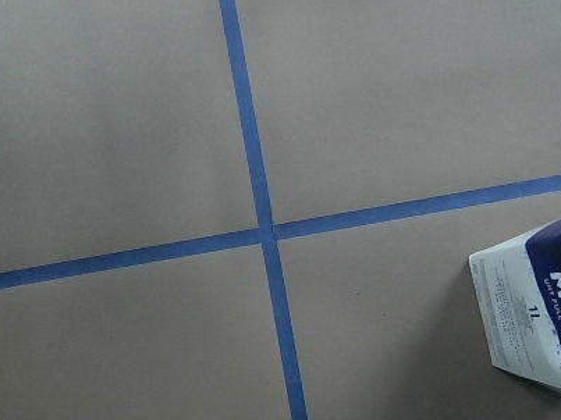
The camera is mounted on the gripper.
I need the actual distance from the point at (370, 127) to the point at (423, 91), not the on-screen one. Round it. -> 4 centimetres
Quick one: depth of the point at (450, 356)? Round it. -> 39 centimetres
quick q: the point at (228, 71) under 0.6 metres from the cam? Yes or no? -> yes
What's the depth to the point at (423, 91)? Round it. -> 41 centimetres
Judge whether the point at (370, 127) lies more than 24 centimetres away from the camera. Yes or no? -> yes
